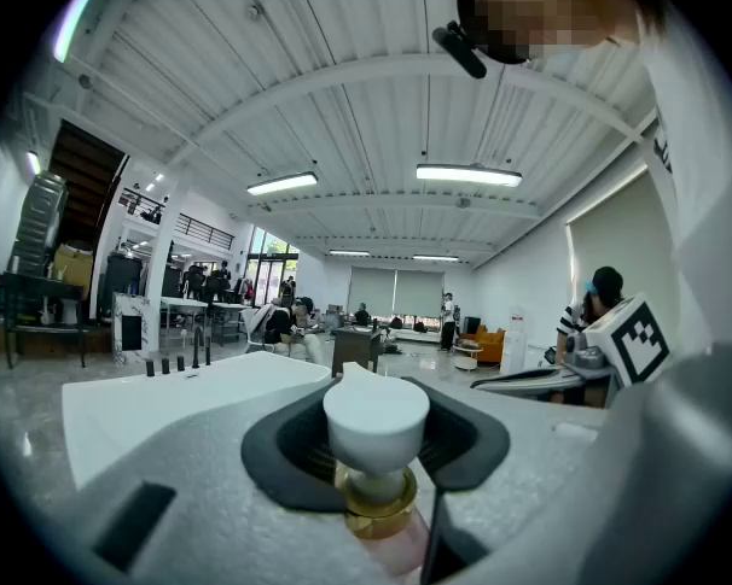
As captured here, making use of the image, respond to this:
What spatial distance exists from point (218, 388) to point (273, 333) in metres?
1.130

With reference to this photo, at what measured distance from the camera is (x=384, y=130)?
59.49 inches

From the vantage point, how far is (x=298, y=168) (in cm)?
220.6

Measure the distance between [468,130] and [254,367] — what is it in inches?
112.22

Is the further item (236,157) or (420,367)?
(420,367)

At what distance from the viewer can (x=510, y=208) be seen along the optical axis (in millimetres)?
2174

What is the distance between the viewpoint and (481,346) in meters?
3.422

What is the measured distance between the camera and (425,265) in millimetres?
5628

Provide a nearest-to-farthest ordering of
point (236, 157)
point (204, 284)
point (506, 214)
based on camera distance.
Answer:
1. point (236, 157)
2. point (506, 214)
3. point (204, 284)

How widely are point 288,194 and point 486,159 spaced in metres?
3.129

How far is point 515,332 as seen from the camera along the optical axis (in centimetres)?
272.7

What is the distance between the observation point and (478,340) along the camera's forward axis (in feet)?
14.180

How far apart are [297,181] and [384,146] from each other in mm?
1163

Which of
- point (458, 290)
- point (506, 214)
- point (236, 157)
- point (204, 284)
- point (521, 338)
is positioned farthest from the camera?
point (458, 290)

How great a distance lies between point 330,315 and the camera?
6.150 metres

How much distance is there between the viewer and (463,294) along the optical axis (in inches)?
212.28

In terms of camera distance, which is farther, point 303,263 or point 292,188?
point 303,263

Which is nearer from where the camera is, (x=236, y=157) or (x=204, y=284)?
(x=236, y=157)

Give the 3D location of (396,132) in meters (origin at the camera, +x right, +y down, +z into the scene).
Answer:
(0.310, -1.689, 1.507)

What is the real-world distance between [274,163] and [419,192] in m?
2.178

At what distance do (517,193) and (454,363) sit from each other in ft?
10.752

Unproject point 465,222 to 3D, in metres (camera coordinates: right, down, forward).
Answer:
(1.962, -1.385, 3.160)

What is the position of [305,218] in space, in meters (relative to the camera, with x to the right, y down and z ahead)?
(-1.394, -1.669, 3.852)
